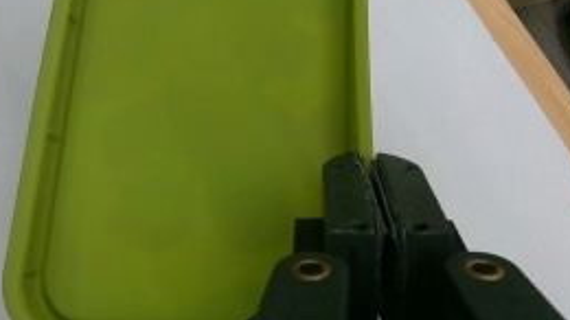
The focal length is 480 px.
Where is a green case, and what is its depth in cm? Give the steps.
Pixel: (202, 88)
Opposite edges: (31, 127), (369, 127)
Span in the image = 369 − 31 = 338 px
Actual span ≈ 7.0 cm
Depth = focal length × actual span ÷ span in the image = 480 × 7.0 ÷ 338 = 9.9 cm
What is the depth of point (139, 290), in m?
0.098
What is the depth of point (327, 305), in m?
0.061
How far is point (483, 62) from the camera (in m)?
0.385
